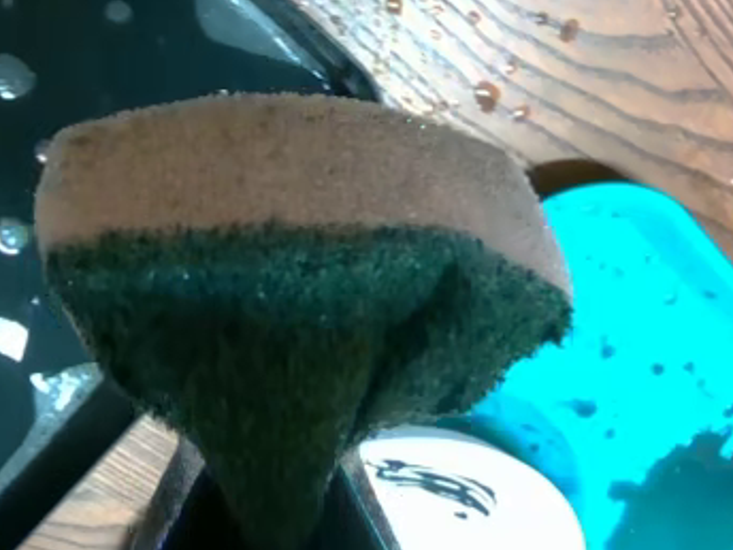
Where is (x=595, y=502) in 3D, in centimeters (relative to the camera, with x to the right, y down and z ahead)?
(10.5, 10.5, 34.6)

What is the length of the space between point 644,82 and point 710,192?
0.188 ft

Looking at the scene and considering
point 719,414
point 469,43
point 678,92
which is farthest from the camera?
point 719,414

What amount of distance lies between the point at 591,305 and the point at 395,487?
0.113 metres

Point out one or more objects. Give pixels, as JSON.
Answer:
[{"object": "green-and-tan sponge", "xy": [299, 278]}]

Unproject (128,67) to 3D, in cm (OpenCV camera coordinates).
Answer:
(-7.5, -6.5, 20.7)

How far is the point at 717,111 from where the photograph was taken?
0.270m

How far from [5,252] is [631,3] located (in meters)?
0.230

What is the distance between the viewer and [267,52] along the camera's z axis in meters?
0.214

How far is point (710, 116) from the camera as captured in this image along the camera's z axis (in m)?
0.270

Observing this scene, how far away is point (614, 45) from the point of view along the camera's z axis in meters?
0.248

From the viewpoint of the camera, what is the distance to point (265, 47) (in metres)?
0.213

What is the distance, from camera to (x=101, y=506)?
289 millimetres

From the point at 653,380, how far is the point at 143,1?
0.257m

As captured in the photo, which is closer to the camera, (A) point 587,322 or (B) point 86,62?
(B) point 86,62

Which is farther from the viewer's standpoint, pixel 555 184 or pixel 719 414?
pixel 719 414

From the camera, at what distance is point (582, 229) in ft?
0.897

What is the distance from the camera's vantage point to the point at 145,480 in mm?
289
